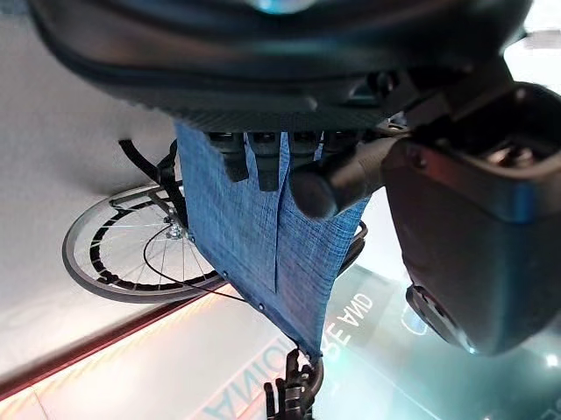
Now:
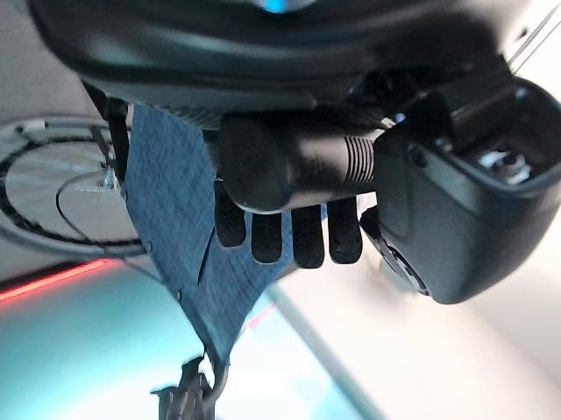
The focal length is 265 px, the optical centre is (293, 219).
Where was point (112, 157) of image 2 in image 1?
[173, 212]
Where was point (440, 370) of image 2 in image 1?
hidden
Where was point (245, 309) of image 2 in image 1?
[323, 297]
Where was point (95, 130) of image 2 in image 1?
[152, 194]
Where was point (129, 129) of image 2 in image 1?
[180, 185]
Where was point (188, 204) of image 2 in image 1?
[249, 229]
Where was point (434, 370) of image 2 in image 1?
hidden
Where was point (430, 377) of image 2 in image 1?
hidden
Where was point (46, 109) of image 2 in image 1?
[111, 189]
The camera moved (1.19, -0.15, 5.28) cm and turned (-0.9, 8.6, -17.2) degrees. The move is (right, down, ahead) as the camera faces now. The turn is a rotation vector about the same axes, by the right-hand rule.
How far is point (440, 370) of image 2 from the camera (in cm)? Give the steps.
Same point in image 1: hidden, so can't triangulate
Depth by eye ~ 121.5 cm
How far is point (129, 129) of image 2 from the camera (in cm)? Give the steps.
Same point in image 1: (180, 185)
Lens distortion: small
Without the rotation = (180, 185) rotated by (0.9, -8.6, 17.2) degrees = (147, 137)
Shift in x = 147 - 129 = 18 px
Pixels from centre = 147 - 293 = -146 px
Depth = (focal length * move right - pixels from centre * move ahead) / shift = (265 * 1.19 - (-146) * 5.28) / 18 = (315.35 - (-770.88)) / 18 = 1086.23 / 18 = 60.3 cm
